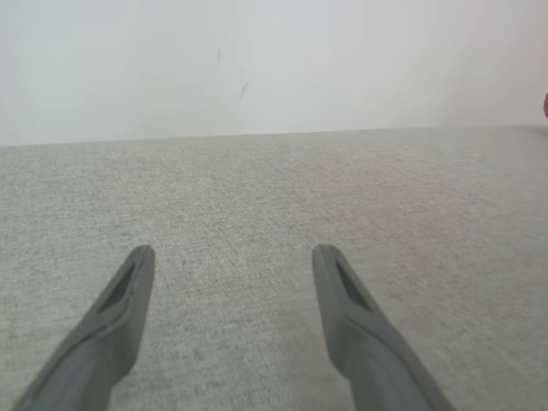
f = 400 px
Does pixel (x=176, y=210) lie beyond 80 millimetres of the camera? Answer yes or no.
=> Yes
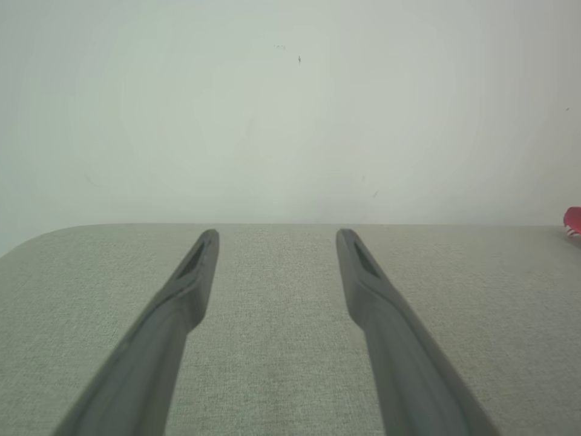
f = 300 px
Does pixel (x=554, y=197) lie beyond 1000 millimetres of the camera? Answer yes or no.
=> No
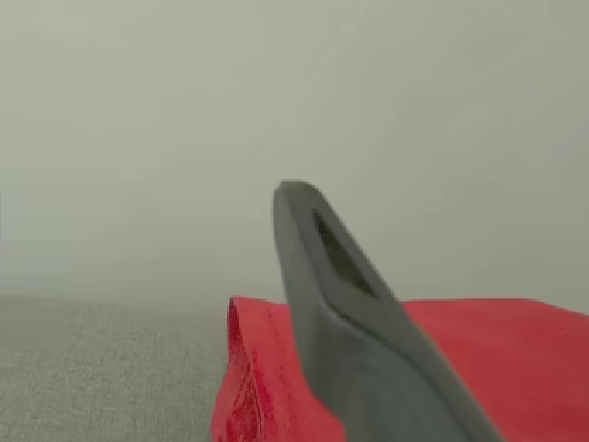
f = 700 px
Does pixel (x=24, y=208) lie beyond 1000 millimetres of the camera? Answer yes or no.
=> No
